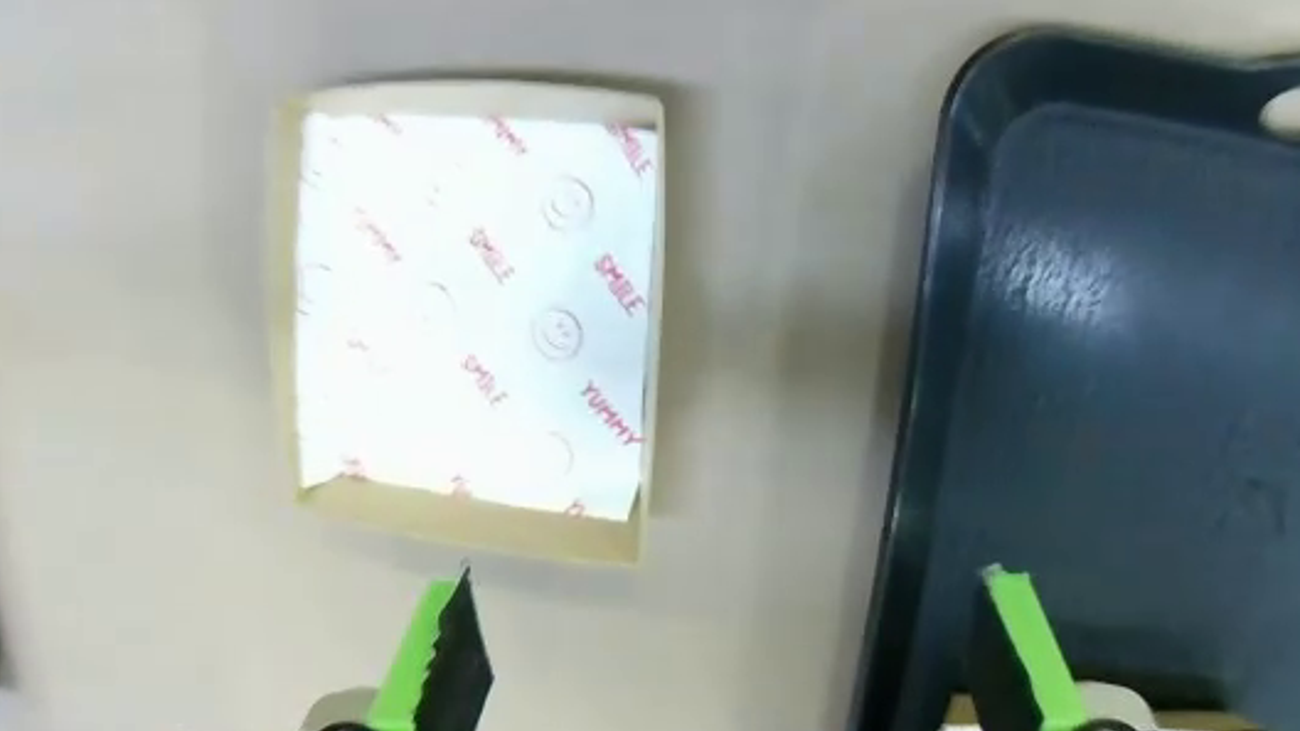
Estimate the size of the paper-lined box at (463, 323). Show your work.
Physical size: about 15.5 cm
Edge pixels: (455, 543), (473, 83)
Size in the image = sqrt((473 - 455)^2 + (543 - 83)^2) = 460 px
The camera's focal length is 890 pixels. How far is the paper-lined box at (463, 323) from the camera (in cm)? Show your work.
Depth = focal length * physical size / size in the image = 890 * 15.5 / 460 = 30.0 cm
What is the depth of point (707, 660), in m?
0.316
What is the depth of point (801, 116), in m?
0.263
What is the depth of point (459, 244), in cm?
28.8
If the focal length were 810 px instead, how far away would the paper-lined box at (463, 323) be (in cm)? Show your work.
Depth = focal length * physical size / size in the image = 810 * 15.5 / 460 = 27.3 cm
